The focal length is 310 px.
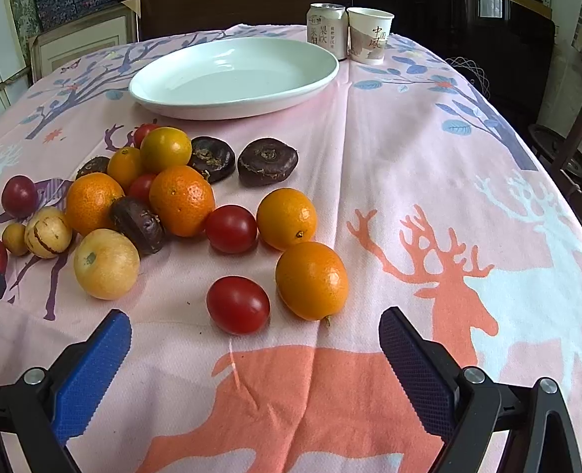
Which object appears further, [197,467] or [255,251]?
[255,251]

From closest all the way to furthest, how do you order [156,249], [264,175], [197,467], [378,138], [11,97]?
[197,467]
[156,249]
[264,175]
[378,138]
[11,97]

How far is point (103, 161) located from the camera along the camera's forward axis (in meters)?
0.221

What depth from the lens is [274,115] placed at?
30.2 cm

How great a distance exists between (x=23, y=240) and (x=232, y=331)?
18.3 centimetres

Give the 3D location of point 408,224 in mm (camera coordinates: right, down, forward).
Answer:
(82, -8, 204)

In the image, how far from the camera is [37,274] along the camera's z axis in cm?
16.9

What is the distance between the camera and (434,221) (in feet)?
0.678

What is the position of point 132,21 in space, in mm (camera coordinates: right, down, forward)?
(-625, -886, 906)

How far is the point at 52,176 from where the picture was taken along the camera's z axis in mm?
245

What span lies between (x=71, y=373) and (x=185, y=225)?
124 mm

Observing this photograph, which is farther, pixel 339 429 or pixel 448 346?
pixel 448 346

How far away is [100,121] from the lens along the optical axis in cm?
30.8

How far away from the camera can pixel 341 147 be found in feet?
0.862

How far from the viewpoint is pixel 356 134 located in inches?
10.83

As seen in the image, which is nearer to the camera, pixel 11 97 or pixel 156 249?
pixel 156 249

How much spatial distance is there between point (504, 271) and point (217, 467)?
0.209 metres

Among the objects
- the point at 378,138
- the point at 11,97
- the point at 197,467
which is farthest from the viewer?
the point at 11,97

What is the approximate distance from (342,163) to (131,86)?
26.1 centimetres

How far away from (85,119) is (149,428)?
37.6cm

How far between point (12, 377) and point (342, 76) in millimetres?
469

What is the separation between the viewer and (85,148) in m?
0.272

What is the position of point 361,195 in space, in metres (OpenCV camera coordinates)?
(0.052, -0.029, 0.220)
